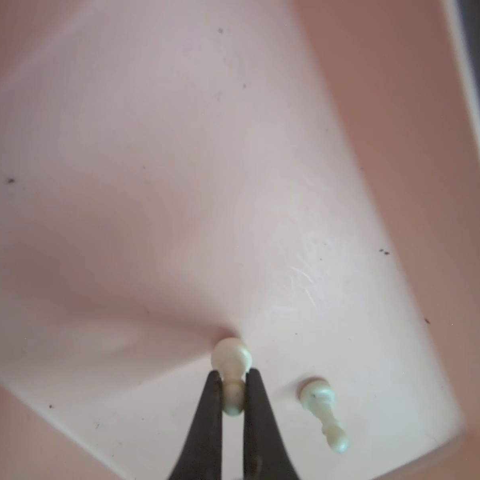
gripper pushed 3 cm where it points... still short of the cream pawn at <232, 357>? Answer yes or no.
no
